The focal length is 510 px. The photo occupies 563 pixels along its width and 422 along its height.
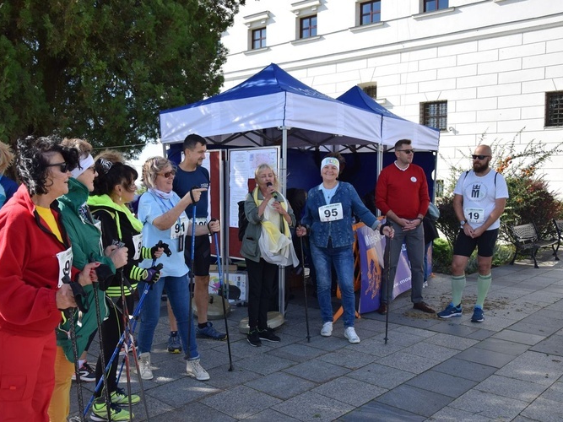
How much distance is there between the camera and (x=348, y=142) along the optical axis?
8.84m

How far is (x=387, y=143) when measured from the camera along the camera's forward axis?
717cm

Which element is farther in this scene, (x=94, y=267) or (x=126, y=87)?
(x=126, y=87)

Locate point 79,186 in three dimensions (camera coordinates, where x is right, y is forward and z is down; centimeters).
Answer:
(-101, 251, -12)

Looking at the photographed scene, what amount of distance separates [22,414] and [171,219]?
182cm

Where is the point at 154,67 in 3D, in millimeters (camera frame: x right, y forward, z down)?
(-2276, 9005, -2568)

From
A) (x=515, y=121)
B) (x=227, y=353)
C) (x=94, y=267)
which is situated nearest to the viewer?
(x=94, y=267)

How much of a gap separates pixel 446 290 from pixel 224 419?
16.5 ft

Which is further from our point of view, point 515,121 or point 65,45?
point 515,121

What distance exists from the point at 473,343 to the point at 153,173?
344 centimetres

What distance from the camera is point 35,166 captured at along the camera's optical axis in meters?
2.15

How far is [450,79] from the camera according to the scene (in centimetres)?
1817

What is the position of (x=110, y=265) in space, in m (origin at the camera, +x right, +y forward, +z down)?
(-0.88, 2.59, 0.28)

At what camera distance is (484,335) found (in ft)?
17.3

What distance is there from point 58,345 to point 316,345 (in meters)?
2.85

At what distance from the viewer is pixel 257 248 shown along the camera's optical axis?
4.72 metres

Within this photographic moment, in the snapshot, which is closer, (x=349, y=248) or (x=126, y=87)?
(x=349, y=248)

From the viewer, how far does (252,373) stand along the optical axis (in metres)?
4.11

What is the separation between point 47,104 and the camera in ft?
25.9

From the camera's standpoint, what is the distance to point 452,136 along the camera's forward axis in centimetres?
1836

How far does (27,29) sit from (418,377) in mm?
7194

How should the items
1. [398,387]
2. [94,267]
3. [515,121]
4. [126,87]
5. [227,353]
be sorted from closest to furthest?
[94,267] < [398,387] < [227,353] < [126,87] < [515,121]

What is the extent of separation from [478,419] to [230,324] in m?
2.87
